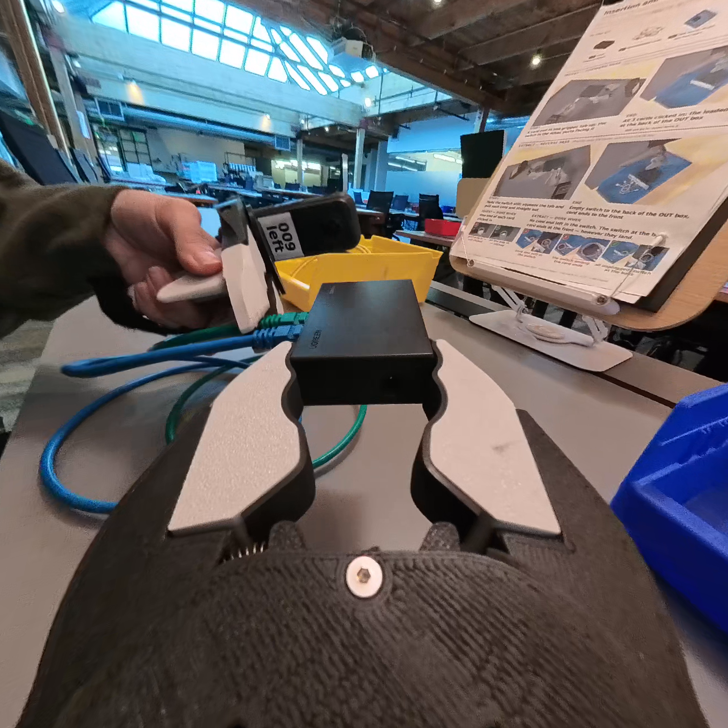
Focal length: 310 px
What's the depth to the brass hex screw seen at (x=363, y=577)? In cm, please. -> Around 5.3cm.
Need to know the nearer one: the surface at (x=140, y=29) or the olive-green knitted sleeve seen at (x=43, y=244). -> The olive-green knitted sleeve seen at (x=43, y=244) is closer to the camera.
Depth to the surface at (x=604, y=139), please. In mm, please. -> The surface at (x=604, y=139) sits about 408mm away.
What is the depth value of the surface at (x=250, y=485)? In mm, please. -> The camera is 68mm from the surface at (x=250, y=485).
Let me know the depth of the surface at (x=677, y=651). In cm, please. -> Around 4.6cm.
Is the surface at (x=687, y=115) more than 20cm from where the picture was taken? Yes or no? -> yes
